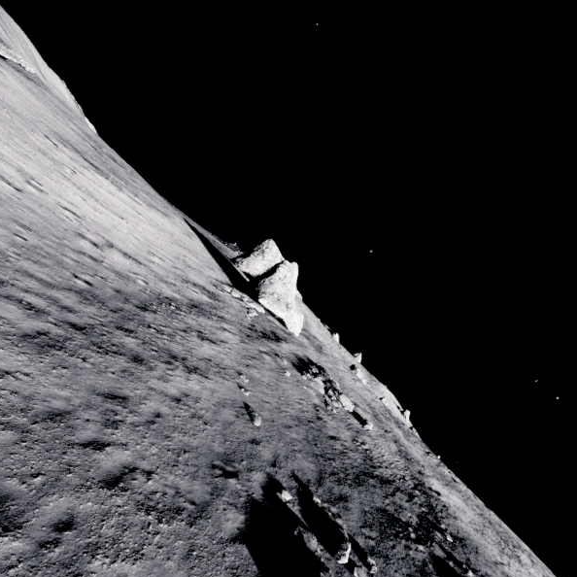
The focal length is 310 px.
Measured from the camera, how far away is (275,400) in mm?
16078

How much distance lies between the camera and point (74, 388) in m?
8.40

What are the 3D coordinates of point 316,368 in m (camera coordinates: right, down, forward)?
(2.15, 6.30, 24.35)

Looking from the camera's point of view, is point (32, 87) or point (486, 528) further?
point (32, 87)

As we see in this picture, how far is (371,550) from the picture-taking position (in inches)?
415

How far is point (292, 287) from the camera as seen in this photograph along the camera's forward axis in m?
34.1

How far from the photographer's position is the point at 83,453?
6.97 metres

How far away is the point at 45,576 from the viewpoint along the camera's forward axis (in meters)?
4.73

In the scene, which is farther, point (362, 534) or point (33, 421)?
point (362, 534)

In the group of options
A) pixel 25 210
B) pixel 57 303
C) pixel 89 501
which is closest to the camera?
pixel 89 501

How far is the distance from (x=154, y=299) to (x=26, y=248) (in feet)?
19.1

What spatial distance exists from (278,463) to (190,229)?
33003mm

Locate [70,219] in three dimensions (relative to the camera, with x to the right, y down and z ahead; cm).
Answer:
(-1203, -381, 1714)

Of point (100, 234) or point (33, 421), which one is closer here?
point (33, 421)

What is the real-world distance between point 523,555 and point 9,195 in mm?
39781

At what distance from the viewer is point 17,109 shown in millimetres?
22626

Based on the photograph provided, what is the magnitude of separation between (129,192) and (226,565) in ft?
99.8

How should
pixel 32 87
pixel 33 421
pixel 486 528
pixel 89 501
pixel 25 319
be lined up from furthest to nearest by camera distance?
pixel 32 87 > pixel 486 528 > pixel 25 319 > pixel 33 421 > pixel 89 501

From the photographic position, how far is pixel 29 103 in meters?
25.5

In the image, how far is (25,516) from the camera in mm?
5230

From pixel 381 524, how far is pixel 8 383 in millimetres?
13450

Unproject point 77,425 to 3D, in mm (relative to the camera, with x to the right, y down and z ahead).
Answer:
(-5069, 3300, 7469)

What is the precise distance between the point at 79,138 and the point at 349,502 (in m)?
36.6
